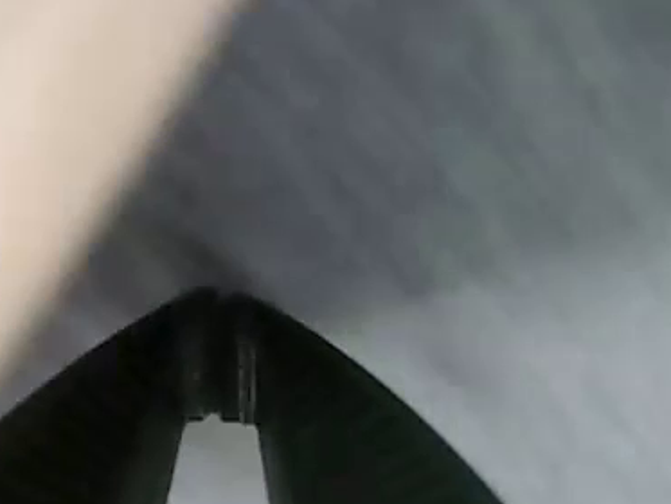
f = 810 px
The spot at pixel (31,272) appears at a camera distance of 0.126 m.
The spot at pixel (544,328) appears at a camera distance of 0.130 m.
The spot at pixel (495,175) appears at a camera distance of 0.118 m.
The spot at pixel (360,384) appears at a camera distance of 0.109 m.
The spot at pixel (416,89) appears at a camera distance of 0.111 m.
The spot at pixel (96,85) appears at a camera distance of 0.111 m.
